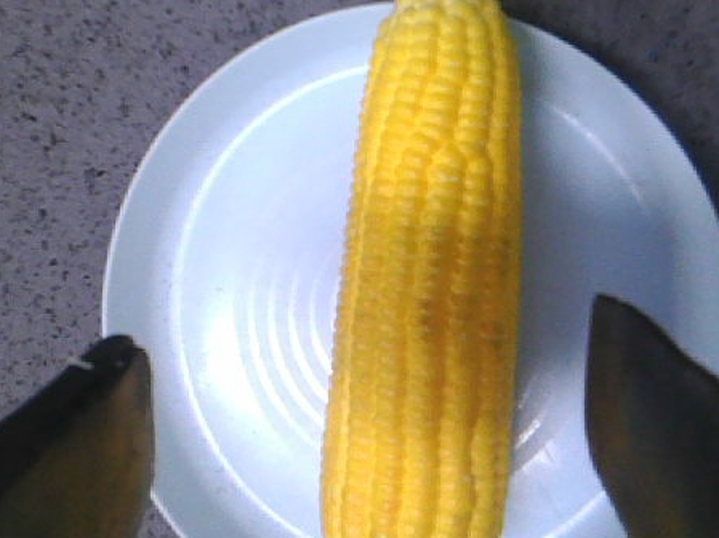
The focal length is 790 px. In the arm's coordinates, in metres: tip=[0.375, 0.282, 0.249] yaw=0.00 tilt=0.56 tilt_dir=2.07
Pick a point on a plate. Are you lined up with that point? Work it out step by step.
Plate: at (226, 245)
Spot straight below the gripper: (470, 339)
Error right in the image ≈ -0.085 m
Error up in the image ≈ 0.026 m
Image right, in the arm's axes = (cos(yaw), sin(yaw)) = (cos(0.00), sin(0.00)) = (1.000, 0.000)
Image up, in the arm's axes = (-sin(yaw), cos(yaw)) = (0.000, 1.000)
Move = error right × image right + error up × image up = -0.085 × (1.000, 0.000) + 0.026 × (0.000, 1.000) = (-0.085, 0.026) m
New position = tip + move = (0.375, 0.282) + (-0.085, 0.026) = (0.290, 0.308) m
Length of the move = √((-0.085)² + 0.026²) = 0.089 m
Lined up (within 0.02 m)? 0.089 ≥ 0.02, so no
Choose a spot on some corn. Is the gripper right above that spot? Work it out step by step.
Corn: at (415, 474)
Spot straight below the gripper: (470, 339)
Error right in the image ≈ -0.013 m
Error up in the image ≈ -0.031 m
Image right, in the arm's axes = (cos(yaw), sin(yaw)) = (cos(0.00), sin(0.00)) = (1.000, 0.000)
Image up, in the arm's axes = (-sin(yaw), cos(yaw)) = (0.000, 1.000)
Move = error right × image right + error up × image up = -0.013 × (1.000, 0.000) + (-0.031) × (0.000, 1.000) = (-0.013, -0.031) m
New position = tip + move = (0.375, 0.282) + (-0.013, -0.031) = (0.362, 0.251) m
Length of the move = √((-0.013)² + (-0.031)²) = 0.034 m
Lined up (within 0.02 m)? 0.034 ≥ 0.02, so no
